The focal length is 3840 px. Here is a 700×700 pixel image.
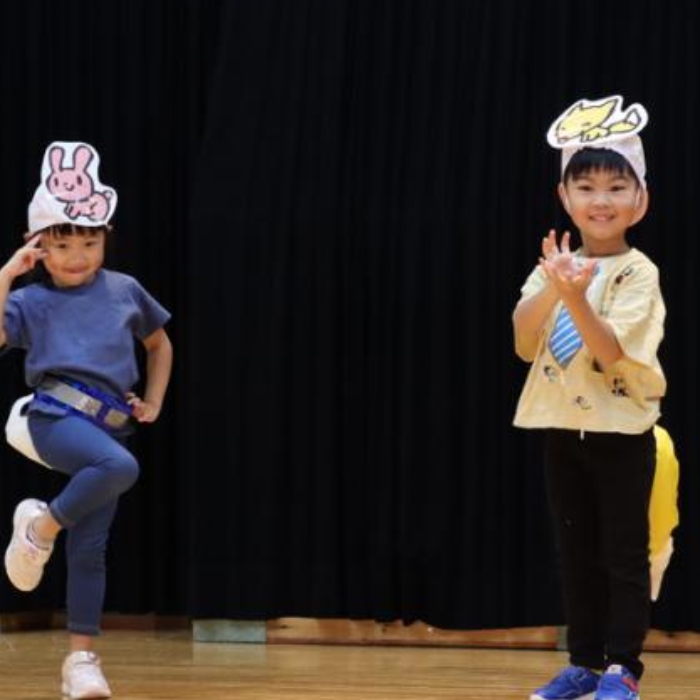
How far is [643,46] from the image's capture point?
10.1 metres

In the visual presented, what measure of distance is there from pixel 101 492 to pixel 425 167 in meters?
2.48

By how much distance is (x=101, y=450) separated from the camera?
813 centimetres

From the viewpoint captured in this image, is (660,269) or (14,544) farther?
(660,269)

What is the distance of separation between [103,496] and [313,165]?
2.53 meters

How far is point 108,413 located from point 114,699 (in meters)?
0.64

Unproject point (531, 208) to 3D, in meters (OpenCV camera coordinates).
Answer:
(0.48, -0.37, 10.18)

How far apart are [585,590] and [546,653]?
237 cm

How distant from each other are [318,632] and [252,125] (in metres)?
1.41

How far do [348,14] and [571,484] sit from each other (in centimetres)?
307

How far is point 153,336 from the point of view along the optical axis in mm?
8779

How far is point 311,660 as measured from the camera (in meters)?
9.75

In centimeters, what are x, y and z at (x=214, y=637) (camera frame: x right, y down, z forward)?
(-38, 79, 1061)

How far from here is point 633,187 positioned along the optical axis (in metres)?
7.60

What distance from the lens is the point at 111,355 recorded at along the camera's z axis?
8379mm

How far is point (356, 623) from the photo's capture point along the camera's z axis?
10.6 metres

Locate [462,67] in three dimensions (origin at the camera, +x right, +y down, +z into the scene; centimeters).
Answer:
(30, -75, 1029)

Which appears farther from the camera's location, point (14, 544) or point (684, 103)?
point (684, 103)

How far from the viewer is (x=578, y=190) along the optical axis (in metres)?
7.62

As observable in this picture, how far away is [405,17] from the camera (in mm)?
10437
